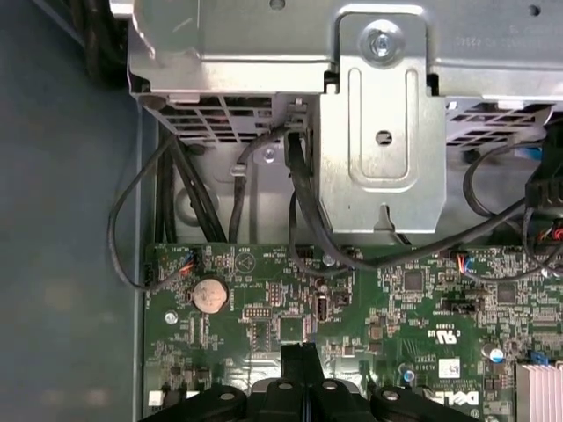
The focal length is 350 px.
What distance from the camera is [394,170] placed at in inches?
5.14

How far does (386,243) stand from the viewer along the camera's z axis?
223mm

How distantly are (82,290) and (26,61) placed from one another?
0.09m

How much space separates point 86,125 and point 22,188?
47 millimetres

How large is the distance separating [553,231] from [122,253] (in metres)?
0.25

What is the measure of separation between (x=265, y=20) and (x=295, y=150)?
0.167 ft

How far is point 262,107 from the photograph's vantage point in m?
0.15

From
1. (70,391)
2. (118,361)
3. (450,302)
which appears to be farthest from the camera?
(450,302)

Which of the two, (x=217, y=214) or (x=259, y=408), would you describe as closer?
(x=259, y=408)

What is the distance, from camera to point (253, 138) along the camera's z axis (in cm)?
20.6

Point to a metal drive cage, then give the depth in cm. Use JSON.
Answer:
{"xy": [378, 132], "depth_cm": 13.1}

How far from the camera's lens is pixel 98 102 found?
0.517ft

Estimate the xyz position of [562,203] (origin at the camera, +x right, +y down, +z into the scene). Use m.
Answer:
(0.125, -0.005, 0.152)

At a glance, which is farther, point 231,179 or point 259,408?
point 231,179

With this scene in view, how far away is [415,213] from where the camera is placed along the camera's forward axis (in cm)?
13.1

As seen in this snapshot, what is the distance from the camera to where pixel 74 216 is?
0.14 metres

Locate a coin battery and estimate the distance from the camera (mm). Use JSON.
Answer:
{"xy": [211, 294], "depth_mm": 203}

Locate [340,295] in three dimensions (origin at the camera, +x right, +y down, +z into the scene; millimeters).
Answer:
(36, 48, 208)

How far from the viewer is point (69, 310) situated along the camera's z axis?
13.8cm
